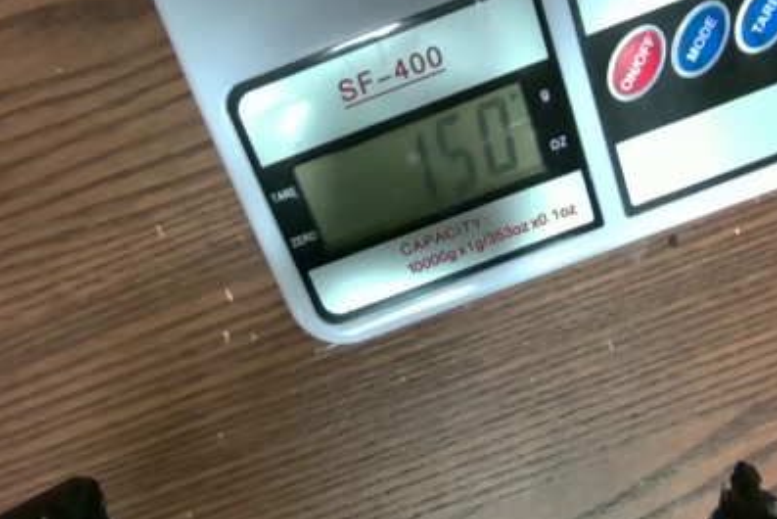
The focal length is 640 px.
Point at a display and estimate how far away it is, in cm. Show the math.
Position in the image: (406, 175)
Endpoints: (311, 211), (532, 127)
Apparent size = sqrt((532 - 311)^2 + (211 - 127)^2) = 236 px
Actual size ≈ 5.1 cm
Distance from the camera = focal length * actual size / apparent size = 640 * 5.1 / 236 = 13.8 cm
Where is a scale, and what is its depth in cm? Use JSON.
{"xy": [492, 102], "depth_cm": 13.5}
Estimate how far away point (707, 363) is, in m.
0.168
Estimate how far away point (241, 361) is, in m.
0.163
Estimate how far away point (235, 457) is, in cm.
16.8
